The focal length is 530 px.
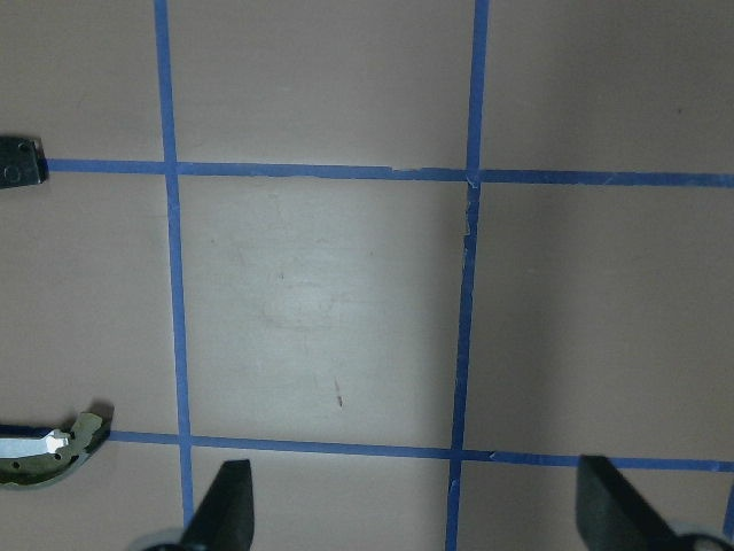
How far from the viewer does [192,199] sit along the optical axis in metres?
0.431

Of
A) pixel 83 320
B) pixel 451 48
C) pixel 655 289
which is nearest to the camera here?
pixel 451 48

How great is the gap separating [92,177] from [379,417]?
1.020ft

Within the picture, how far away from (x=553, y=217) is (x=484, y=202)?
5.5 cm

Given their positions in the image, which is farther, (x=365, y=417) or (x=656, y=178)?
(x=365, y=417)

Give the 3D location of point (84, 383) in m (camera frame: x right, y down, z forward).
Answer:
(-0.254, 0.094, 0.472)

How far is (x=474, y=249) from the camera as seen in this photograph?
42.6 cm

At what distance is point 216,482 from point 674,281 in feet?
1.334

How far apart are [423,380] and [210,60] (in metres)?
0.308

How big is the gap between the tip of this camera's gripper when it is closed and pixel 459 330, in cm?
28.8

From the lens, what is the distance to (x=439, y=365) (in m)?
0.449

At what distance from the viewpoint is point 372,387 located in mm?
456

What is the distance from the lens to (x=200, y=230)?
436 mm

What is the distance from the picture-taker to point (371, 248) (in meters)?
0.431

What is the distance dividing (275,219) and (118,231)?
132 millimetres

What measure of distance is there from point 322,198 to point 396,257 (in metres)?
0.076

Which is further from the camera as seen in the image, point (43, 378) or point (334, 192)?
point (43, 378)

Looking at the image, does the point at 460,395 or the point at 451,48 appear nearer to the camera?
the point at 451,48

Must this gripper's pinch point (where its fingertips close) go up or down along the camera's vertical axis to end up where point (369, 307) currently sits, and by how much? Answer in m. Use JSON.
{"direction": "up", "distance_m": 0.033}

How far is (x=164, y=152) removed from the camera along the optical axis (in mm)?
425

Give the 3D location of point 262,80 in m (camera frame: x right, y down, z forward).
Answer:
(-0.083, -0.151, 0.409)

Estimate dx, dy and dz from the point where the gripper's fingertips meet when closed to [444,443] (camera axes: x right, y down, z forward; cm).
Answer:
(5.2, 8.7, 30.3)

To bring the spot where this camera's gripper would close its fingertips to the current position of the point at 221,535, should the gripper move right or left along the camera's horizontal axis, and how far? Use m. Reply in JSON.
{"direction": "left", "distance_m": 0.045}

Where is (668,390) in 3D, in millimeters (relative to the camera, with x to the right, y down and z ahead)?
(248, 94, 441)

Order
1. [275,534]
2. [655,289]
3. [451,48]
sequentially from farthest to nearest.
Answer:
[275,534], [655,289], [451,48]

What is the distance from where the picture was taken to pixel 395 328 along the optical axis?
0.444 metres

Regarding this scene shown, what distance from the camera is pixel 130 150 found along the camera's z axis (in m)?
0.426
